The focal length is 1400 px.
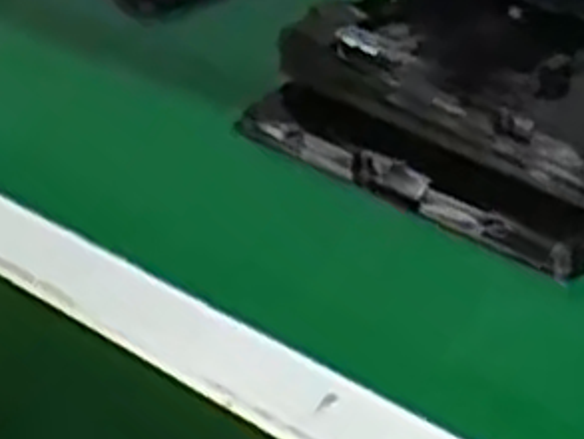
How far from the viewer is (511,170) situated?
62.3cm

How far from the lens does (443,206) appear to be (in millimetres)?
653

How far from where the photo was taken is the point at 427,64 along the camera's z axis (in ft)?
2.337

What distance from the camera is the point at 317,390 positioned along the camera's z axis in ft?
1.772

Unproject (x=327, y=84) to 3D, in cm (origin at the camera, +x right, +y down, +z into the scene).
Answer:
(1.9, -7.0, 72.9)

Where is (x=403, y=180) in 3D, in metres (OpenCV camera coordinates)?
(0.054, -0.019, 0.670)

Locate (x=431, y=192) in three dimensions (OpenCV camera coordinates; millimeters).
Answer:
(66, -13, 653)

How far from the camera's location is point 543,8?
0.747 m

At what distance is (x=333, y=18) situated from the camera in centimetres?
74.7

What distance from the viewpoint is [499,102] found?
67.8 centimetres

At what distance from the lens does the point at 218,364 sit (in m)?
0.552

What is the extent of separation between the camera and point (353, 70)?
0.724 m
